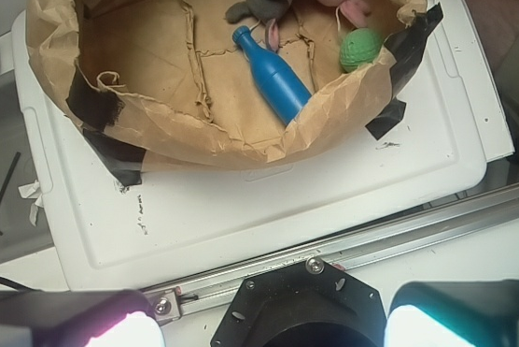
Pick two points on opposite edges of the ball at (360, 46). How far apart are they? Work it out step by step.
True span ~ 3.9 cm
Opposite edges: (340, 56), (381, 37)
Span in pixels = sqrt((381 - 340)**2 + (56 - 37)**2) = 45 px
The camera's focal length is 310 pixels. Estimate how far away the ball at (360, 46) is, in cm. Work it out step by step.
Distance from the camera = focal length * true span / span in pixels = 310 * 3.9 / 45 = 26.9 cm
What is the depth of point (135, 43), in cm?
29.1
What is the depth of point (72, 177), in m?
0.299
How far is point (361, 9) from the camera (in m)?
0.279
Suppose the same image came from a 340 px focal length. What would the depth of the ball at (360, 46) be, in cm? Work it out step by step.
Distance from the camera = focal length * true span / span in pixels = 340 * 3.9 / 45 = 29.5 cm
